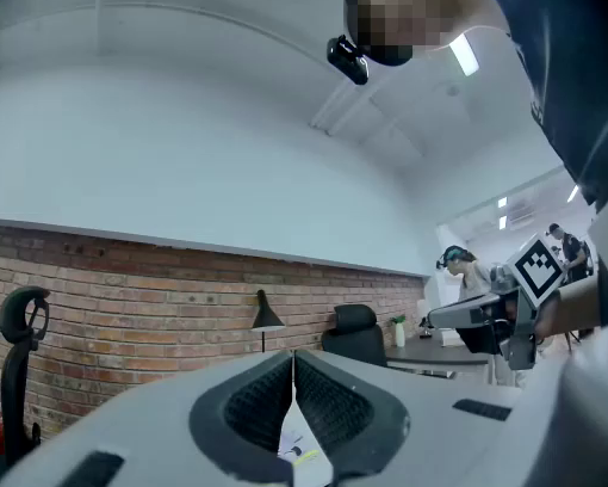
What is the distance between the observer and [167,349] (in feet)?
1.856

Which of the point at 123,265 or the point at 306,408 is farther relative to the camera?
the point at 123,265

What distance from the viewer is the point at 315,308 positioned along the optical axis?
3.551 ft

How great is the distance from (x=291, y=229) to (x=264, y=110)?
110.2 cm

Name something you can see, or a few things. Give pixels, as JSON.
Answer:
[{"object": "book", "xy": [303, 449]}]

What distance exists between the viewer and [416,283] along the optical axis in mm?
2087

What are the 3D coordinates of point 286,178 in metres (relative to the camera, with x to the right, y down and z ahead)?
(-0.109, -0.426, 1.148)

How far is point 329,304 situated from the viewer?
115.6cm

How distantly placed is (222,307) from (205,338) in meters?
0.166

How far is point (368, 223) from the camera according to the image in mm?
1529

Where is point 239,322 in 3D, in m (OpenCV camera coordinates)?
(-0.317, 0.387, 0.793)

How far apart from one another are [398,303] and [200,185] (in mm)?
1934

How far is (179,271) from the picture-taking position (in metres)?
0.722

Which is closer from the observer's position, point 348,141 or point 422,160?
point 348,141

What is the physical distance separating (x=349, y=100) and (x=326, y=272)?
5.497 feet

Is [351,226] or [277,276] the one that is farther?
[351,226]

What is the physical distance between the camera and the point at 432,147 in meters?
2.293

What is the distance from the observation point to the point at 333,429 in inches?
2.33
